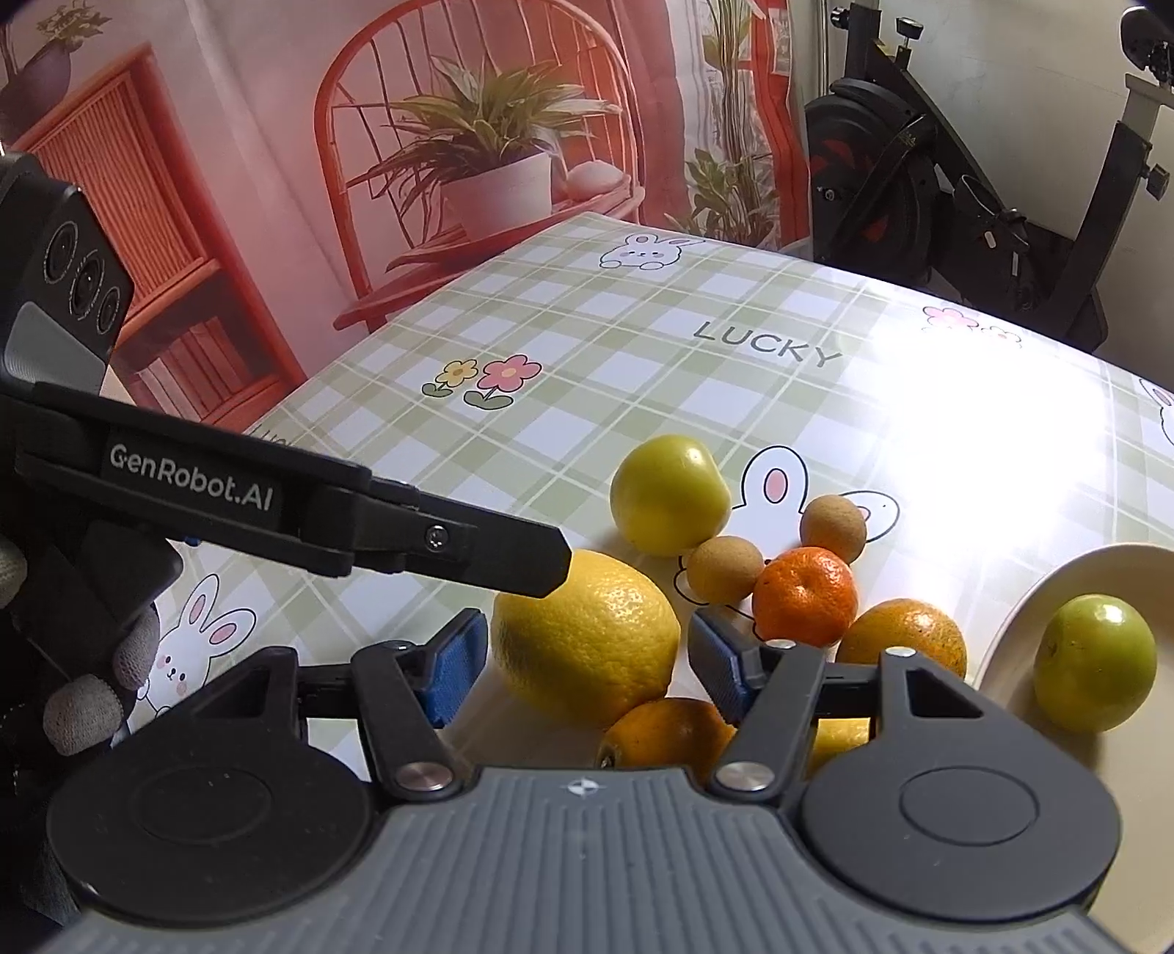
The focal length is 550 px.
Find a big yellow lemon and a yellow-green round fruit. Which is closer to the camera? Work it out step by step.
Big yellow lemon: pixel (587, 638), depth ≈ 15.1 cm
Yellow-green round fruit: pixel (670, 494), depth ≈ 19.8 cm
Depths: 15.1 < 19.8
Closer: big yellow lemon
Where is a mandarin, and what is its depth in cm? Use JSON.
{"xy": [805, 595], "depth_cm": 16.7}
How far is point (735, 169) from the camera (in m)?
0.850
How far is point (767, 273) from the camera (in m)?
0.382
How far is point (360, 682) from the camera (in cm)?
7.9
